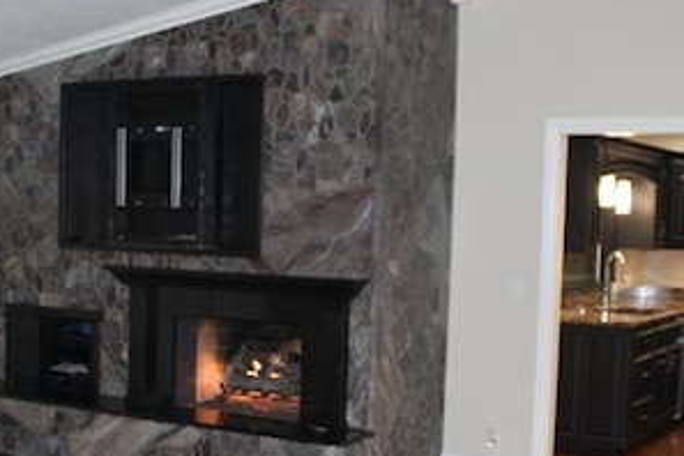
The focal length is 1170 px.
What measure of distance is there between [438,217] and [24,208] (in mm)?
2524

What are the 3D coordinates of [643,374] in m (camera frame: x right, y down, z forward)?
(1.91, 0.94, 7.69)

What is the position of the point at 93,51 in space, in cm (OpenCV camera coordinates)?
(-146, -103, 678)

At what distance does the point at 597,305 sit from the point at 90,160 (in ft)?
12.2

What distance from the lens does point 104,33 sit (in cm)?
662

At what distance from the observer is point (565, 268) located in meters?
7.97

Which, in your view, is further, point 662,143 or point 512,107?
point 662,143

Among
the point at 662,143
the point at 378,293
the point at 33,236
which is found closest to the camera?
the point at 378,293

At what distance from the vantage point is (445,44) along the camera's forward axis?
21.7ft

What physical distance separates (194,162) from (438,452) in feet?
7.09

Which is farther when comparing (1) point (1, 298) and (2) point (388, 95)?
(1) point (1, 298)

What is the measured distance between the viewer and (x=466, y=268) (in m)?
6.70

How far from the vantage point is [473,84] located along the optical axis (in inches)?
264

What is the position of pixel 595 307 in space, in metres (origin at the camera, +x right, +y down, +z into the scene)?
(1.73, 0.55, 8.28)

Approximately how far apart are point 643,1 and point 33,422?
4027 mm

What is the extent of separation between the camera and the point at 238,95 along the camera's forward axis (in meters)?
6.28

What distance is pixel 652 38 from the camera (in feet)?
20.5

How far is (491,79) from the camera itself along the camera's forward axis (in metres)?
6.66

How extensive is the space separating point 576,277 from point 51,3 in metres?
4.07

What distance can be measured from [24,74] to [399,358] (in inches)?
114

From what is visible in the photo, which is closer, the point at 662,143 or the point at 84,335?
the point at 84,335

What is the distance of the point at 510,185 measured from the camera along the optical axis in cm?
659

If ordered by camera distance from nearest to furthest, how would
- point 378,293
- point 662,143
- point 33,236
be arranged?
point 378,293 → point 33,236 → point 662,143
